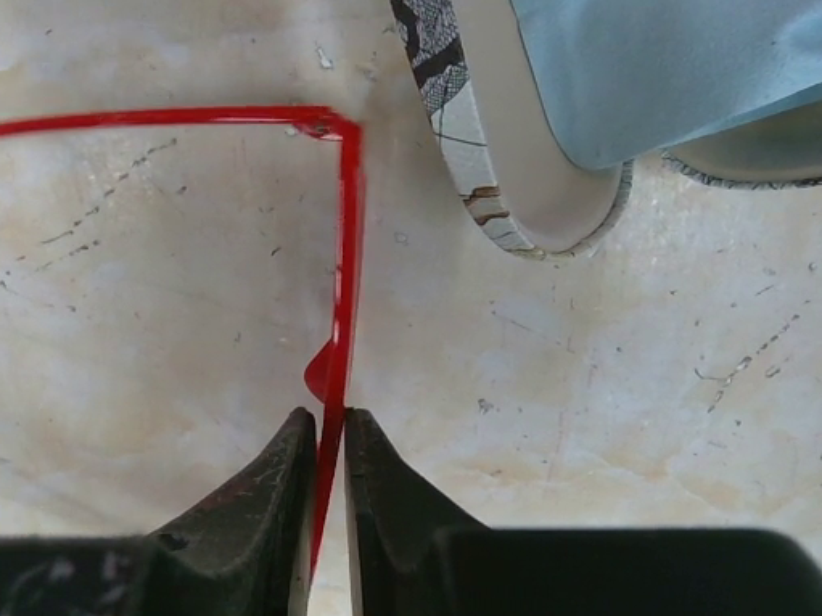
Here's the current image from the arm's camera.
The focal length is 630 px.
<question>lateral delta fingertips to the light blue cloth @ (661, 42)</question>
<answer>6.2cm to the right</answer>
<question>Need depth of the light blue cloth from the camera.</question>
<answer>Around 11.6cm</answer>
